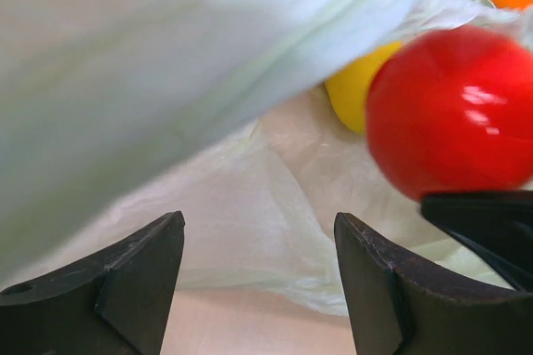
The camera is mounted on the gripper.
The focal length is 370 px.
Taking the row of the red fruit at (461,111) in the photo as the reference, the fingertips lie below it.
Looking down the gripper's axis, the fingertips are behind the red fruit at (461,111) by 1.8 centimetres.
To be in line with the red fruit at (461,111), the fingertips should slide 7.3 centimetres to the right.
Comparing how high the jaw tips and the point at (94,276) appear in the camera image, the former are higher.
